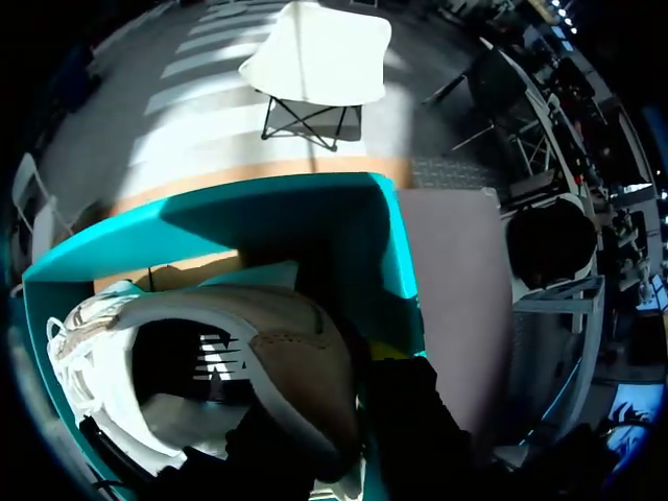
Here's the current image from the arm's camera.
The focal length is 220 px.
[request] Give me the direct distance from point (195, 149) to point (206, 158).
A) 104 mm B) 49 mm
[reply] A) 104 mm
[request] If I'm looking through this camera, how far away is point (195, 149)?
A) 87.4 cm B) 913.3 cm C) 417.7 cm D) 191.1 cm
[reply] A) 87.4 cm
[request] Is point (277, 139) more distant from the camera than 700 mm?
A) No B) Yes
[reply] B) Yes
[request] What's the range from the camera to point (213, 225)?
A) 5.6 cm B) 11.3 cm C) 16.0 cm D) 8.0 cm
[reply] B) 11.3 cm
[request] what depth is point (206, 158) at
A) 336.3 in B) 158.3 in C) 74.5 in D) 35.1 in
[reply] D) 35.1 in
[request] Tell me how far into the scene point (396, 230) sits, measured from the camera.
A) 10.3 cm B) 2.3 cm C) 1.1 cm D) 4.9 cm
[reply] A) 10.3 cm
